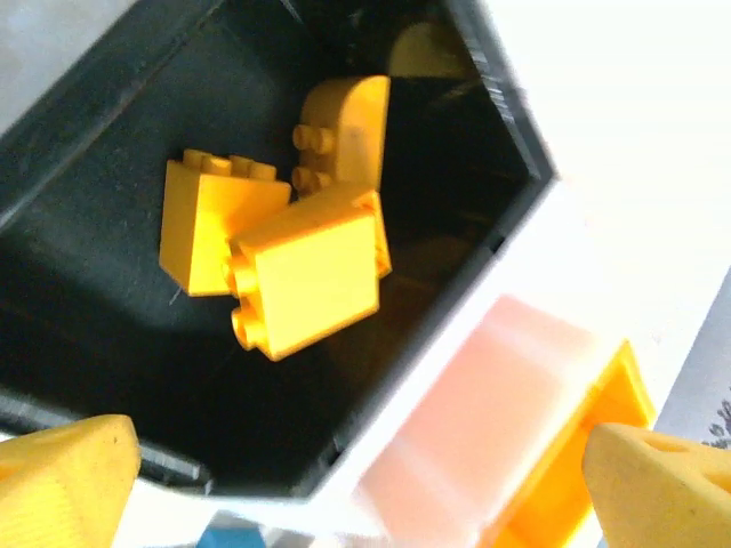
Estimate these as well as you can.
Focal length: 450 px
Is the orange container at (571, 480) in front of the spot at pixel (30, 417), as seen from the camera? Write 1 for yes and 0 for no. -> 0
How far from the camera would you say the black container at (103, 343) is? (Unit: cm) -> Estimated at 17 cm.
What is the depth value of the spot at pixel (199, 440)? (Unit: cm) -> That's 17 cm.
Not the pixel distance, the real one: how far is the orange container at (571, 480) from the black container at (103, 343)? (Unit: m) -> 0.29 m
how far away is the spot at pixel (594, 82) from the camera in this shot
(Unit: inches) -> I'd estimate 11 in.
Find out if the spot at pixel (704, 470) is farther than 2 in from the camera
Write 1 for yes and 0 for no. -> 1
